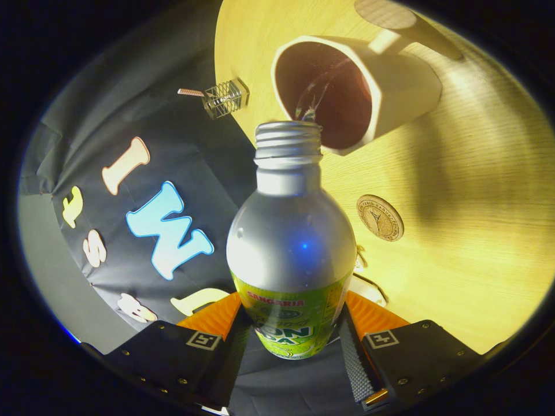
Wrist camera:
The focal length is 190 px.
Of the silver aluminium bottle near (292, 231) and the small round coaster near (380, 217), the one nearer the lens is the silver aluminium bottle.
The Euclidean distance from the spot at pixel (444, 133) to the silver aluminium bottle near (292, 231) measures 0.200 m.
Comparing how far the spot at pixel (444, 133) and the spot at pixel (194, 285) are from the camera, the farther is the spot at pixel (194, 285).
Along the camera's viewing axis, the spot at pixel (243, 155) is 0.676 m out.
Along the optical axis, the spot at pixel (358, 234) is offset behind the spot at pixel (425, 149) by 0.258 m.
Measured in 3D, the distance from the spot at pixel (243, 155) to the small round coaster near (380, 217) is 0.542 m.
Measured point to point, the spot at pixel (358, 234) and the spot at pixel (325, 297) are 0.379 m apart.
